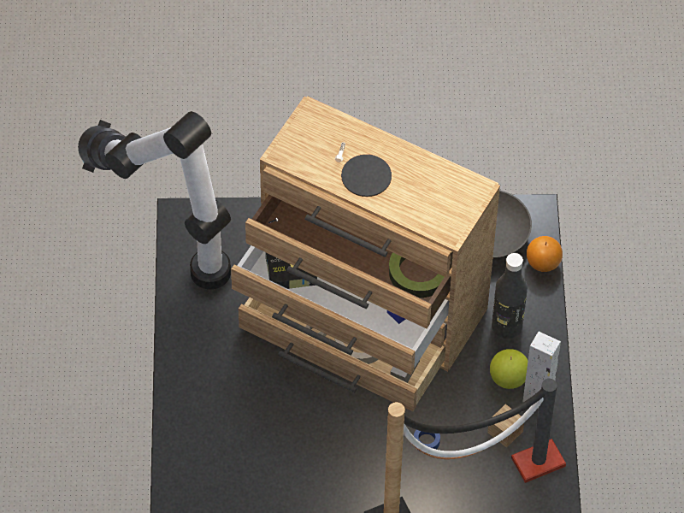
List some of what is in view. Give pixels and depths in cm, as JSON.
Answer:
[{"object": "bottle", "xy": [510, 299], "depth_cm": 508.6}, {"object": "box", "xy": [540, 363], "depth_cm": 498.3}]

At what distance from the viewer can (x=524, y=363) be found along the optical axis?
16.731ft

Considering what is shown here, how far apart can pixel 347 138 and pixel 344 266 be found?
0.24m

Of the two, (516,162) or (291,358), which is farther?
(516,162)

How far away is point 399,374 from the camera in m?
5.09

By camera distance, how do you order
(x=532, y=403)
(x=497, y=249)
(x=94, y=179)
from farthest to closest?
(x=94, y=179) → (x=497, y=249) → (x=532, y=403)

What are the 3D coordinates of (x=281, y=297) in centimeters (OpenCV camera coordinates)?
(-11.1, 7.5, 497.8)

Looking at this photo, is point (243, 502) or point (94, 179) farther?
point (94, 179)

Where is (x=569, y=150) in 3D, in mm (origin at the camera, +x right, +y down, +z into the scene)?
(548, -256, 6502)

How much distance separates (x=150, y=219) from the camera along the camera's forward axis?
6.38m

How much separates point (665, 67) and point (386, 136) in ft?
6.08

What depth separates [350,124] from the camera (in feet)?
16.28

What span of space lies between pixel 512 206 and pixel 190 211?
2.092 feet

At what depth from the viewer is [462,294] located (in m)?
4.99

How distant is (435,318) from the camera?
4954mm

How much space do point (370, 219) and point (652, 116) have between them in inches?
73.13

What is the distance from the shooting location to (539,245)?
17.204 ft

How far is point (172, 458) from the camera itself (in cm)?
505.1
